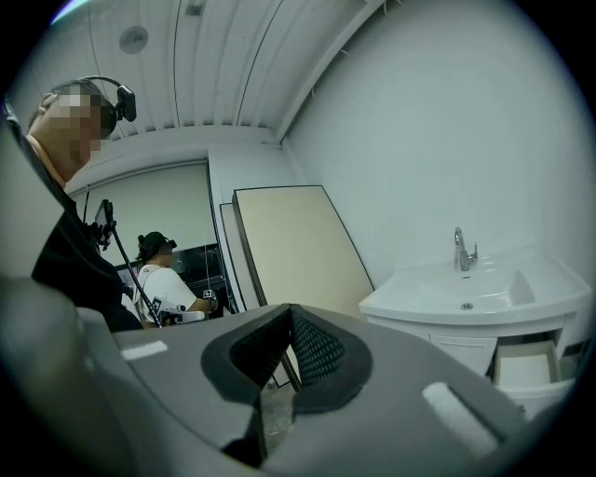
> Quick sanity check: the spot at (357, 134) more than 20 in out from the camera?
yes
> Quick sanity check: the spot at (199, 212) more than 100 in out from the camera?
no
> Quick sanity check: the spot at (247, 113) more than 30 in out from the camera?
yes
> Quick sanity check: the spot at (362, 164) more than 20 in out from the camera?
yes
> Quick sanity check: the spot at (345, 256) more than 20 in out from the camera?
yes
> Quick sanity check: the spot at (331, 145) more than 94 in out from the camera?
no
